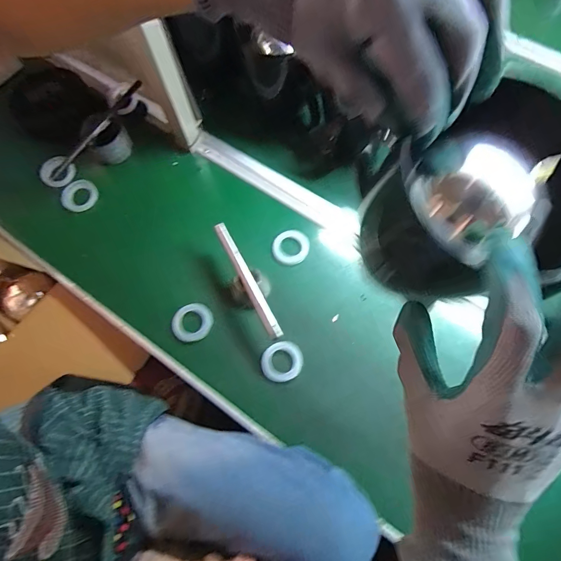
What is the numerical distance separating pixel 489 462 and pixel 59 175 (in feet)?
2.505

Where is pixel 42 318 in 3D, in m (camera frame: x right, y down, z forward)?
(-0.433, 0.069, 0.680)

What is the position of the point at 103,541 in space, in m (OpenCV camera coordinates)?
(-0.183, 0.271, 0.388)

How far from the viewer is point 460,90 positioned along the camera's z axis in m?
0.200

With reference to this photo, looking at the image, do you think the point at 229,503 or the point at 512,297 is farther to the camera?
the point at 229,503

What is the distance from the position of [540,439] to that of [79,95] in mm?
864

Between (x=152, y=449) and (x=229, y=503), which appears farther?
(x=152, y=449)

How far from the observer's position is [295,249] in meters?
0.627

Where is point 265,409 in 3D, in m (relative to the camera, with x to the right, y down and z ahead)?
(-0.022, 0.192, 0.554)

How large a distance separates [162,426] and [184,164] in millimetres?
460

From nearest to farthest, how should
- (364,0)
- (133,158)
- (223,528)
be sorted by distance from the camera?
(364,0) < (223,528) < (133,158)

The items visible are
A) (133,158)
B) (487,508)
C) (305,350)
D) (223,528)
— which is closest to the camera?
(487,508)

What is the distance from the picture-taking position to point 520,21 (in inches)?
35.94

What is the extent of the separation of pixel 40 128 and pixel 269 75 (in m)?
0.472

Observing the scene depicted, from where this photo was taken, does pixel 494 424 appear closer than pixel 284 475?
Yes

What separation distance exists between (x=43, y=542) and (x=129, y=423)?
0.178 metres

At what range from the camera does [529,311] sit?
173 mm

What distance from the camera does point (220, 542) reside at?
439 mm

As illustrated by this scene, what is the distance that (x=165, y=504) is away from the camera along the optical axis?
0.438 metres

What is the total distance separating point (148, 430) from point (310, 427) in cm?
22.2

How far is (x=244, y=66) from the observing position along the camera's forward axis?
2.085 feet

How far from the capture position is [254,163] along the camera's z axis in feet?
2.279

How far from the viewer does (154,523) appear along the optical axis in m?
0.455
